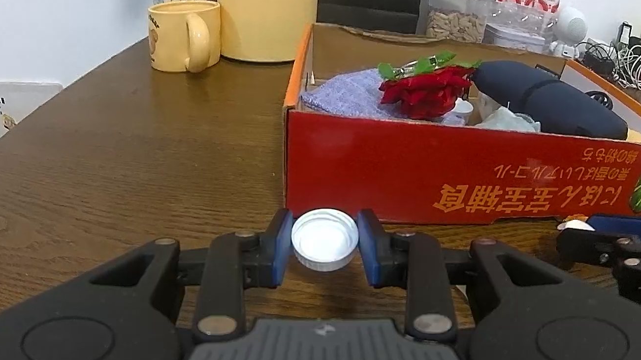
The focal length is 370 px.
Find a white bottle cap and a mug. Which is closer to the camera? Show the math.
White bottle cap: at (325, 239), depth ≈ 13.1 cm
Mug: at (184, 35), depth ≈ 39.7 cm
Depths: 13.1 < 39.7
Closer to the camera: white bottle cap
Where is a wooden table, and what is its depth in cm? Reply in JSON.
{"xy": [108, 153], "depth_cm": 25.7}
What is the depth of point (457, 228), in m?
0.213
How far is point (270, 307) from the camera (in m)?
0.157
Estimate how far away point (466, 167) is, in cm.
19.1
